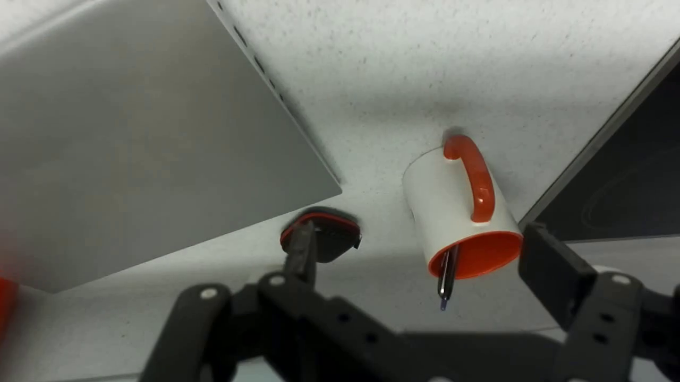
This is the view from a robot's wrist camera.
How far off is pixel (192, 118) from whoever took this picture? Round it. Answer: 27cm
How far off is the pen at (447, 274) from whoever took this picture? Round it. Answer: 35cm
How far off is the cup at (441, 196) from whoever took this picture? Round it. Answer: 33cm
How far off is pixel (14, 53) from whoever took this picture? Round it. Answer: 22cm
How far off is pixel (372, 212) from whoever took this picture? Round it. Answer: 43cm
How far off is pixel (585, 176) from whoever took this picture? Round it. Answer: 43cm
